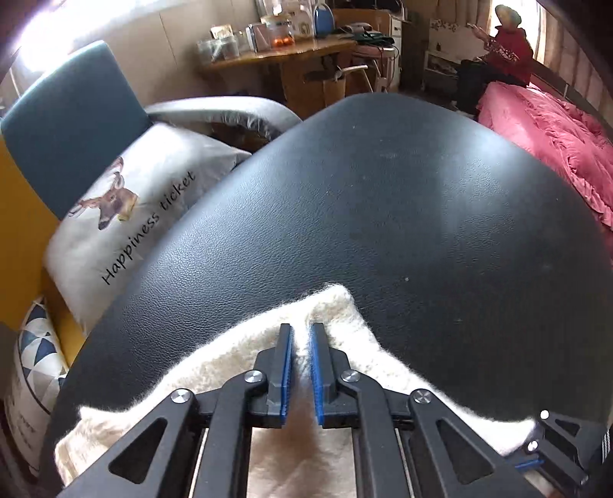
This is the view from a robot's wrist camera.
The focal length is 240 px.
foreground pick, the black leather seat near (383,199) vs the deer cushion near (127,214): the black leather seat
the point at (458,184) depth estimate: 7 inches
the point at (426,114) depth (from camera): 10 inches
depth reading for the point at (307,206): 7 inches
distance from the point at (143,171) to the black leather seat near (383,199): 18 inches
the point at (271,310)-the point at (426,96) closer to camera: the point at (271,310)
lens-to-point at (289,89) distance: 26 inches
